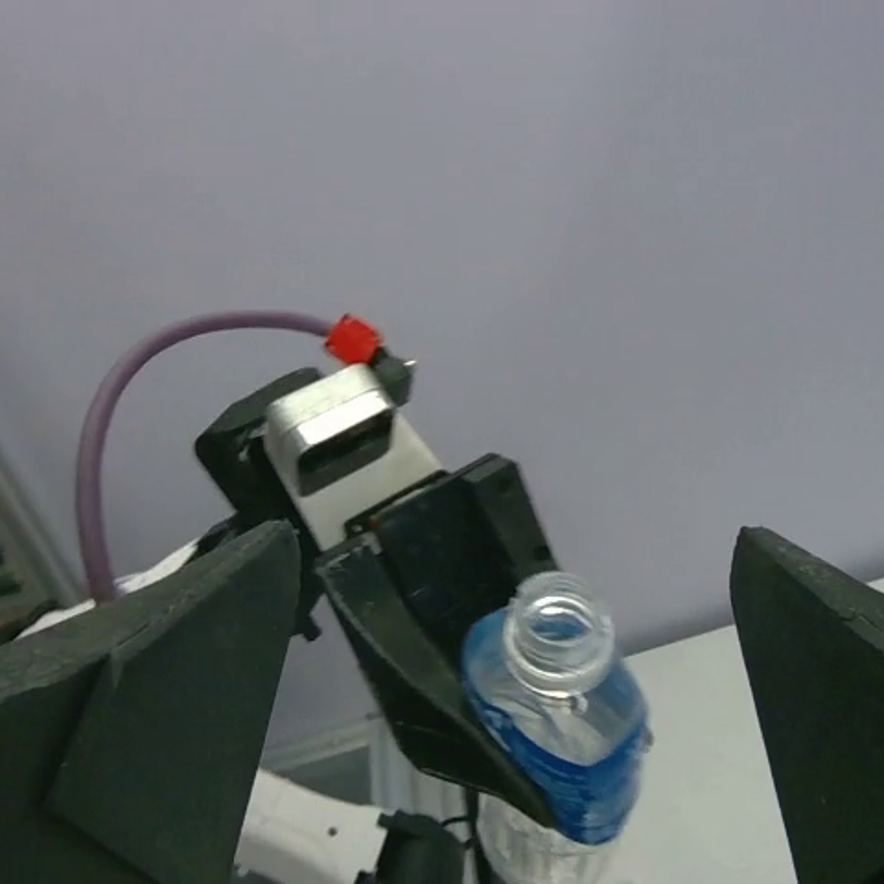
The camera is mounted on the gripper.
> Quick one: fingertip distance to the blue-labelled bottle @ <549, 682>?
4.0 in
